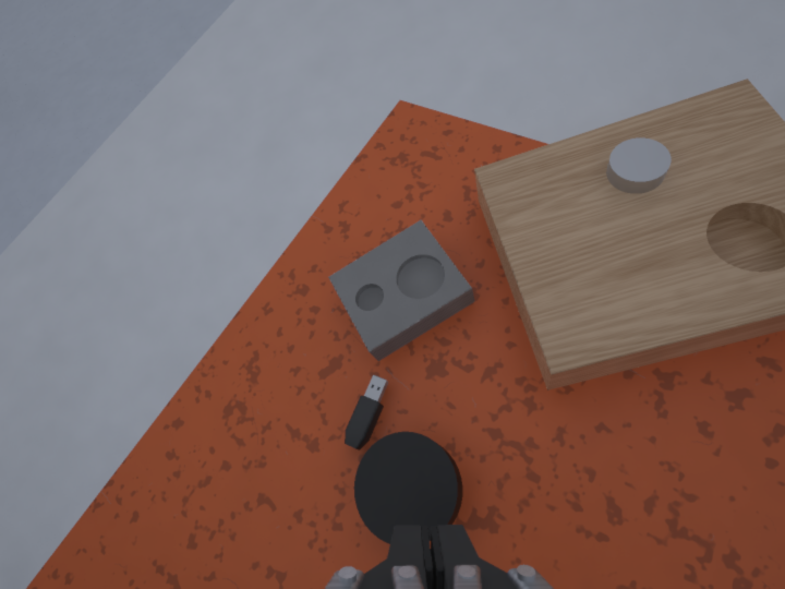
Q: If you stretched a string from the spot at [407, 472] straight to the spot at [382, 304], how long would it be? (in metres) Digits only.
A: 0.09
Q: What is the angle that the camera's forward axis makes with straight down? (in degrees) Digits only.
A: 29
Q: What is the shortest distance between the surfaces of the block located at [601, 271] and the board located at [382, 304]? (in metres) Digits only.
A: 0.02
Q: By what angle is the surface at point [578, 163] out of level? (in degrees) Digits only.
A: 0
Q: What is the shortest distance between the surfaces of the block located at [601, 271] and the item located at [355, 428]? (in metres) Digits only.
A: 0.08
